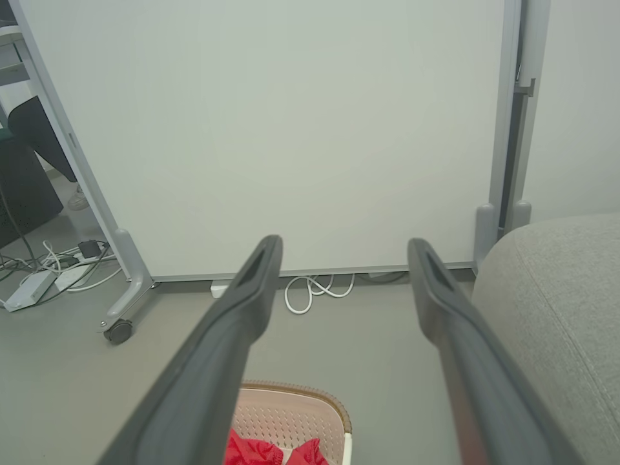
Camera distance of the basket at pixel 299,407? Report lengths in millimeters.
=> about 490 millimeters
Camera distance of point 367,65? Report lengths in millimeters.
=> about 613 millimeters
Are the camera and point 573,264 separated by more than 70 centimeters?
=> no
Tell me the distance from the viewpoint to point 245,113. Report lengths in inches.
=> about 28.0 inches
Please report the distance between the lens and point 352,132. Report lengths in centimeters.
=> about 68.3 centimeters
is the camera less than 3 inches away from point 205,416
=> yes
